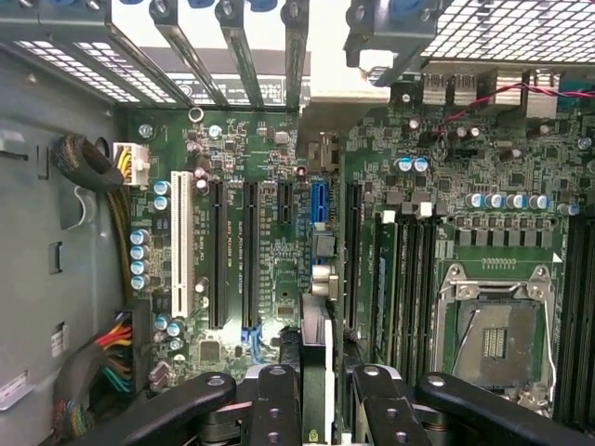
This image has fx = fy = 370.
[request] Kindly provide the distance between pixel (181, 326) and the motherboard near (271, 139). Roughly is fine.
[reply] 13 centimeters
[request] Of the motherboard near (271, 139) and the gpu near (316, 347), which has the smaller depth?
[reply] the gpu
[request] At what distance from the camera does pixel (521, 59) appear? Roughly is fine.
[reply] 18 centimeters
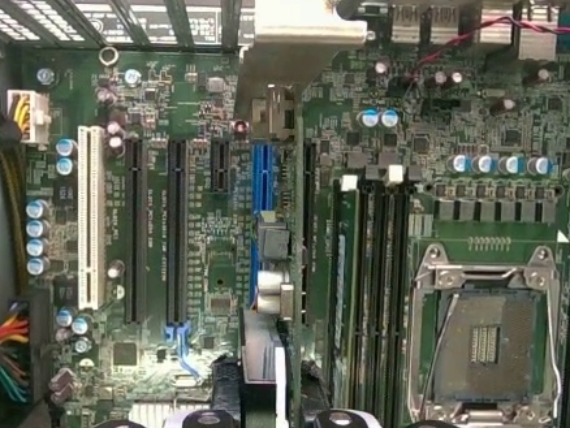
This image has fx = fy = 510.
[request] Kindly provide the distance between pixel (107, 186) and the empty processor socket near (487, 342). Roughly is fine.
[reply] 21 centimeters
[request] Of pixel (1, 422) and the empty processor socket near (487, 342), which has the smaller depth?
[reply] pixel (1, 422)
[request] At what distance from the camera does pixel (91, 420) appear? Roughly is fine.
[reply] 25 centimeters
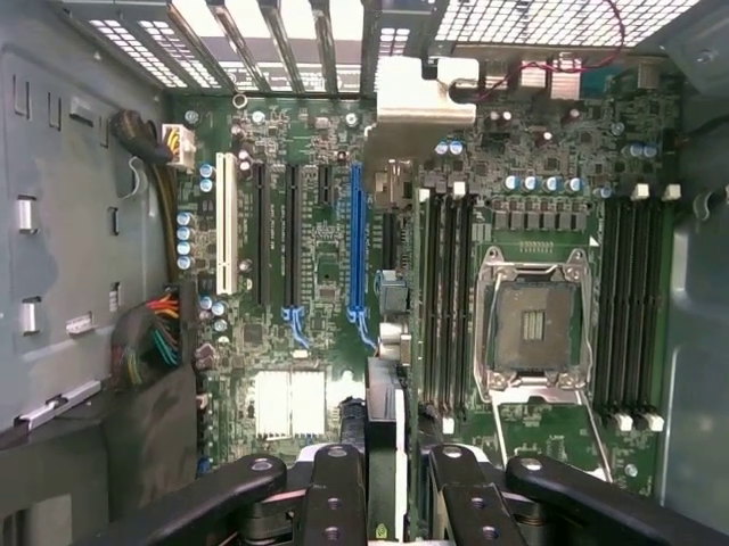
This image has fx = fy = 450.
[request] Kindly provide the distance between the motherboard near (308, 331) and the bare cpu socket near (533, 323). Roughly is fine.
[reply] 15 centimeters
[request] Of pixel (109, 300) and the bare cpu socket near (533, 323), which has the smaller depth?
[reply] pixel (109, 300)
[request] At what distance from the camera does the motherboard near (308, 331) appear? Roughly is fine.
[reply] 29 centimeters
